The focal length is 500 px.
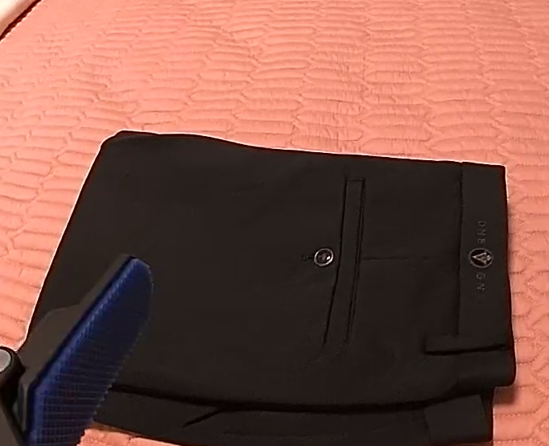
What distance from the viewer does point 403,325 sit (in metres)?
0.307

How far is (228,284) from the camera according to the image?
35.4cm

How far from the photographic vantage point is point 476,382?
0.270 m

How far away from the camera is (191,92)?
21.95 inches

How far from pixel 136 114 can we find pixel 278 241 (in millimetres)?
275

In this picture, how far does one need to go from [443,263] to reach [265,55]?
0.368 metres

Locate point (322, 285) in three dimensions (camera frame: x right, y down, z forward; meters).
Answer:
(0.032, 0.043, 0.341)

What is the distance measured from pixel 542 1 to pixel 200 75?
49.0 centimetres

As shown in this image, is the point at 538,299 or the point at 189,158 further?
the point at 189,158

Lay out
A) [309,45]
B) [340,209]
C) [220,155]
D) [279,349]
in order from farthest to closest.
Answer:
[309,45]
[220,155]
[340,209]
[279,349]

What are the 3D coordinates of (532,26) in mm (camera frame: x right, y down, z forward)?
(334, -247, 545)

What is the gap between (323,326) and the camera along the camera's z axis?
32.1 cm

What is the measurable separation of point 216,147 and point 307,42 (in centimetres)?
23.7

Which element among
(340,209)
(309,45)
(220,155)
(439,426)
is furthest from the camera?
(309,45)

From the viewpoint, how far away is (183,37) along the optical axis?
0.642 m

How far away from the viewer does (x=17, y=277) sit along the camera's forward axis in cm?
42.1

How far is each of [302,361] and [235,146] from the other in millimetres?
204

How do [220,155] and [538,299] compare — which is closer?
[538,299]

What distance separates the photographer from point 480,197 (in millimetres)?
344

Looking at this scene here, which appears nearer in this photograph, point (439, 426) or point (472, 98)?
point (439, 426)

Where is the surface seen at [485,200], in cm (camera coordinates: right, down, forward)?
(15.3, -1.2, 34.3)

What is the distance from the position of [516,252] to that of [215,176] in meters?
0.250

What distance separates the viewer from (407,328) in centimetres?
30.5
